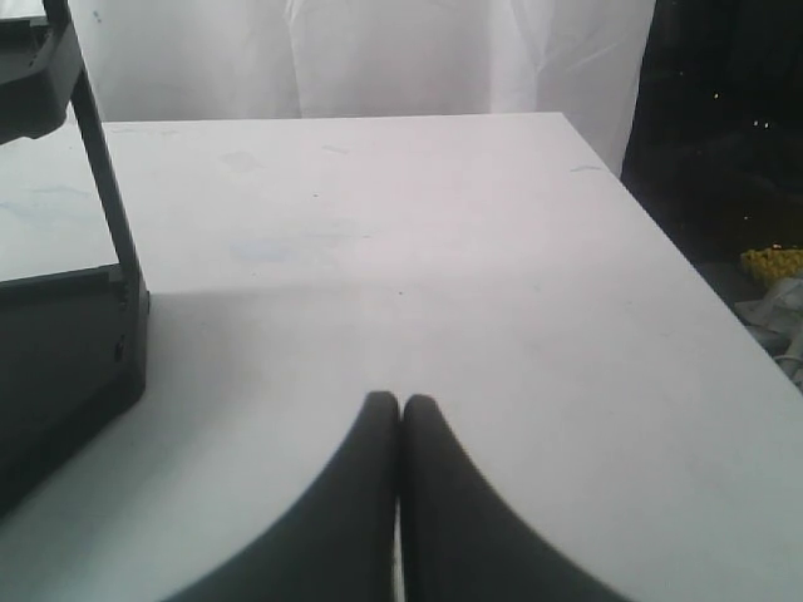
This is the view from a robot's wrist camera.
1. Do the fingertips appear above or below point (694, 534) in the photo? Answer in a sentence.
The fingertips appear above point (694, 534) in the photo.
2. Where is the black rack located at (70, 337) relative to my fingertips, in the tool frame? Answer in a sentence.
You'd move 7.6 inches to the left, 3.6 inches down and 9.3 inches forward.
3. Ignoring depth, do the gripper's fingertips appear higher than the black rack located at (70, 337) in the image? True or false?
False.
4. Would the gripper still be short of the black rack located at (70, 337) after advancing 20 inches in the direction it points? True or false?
False
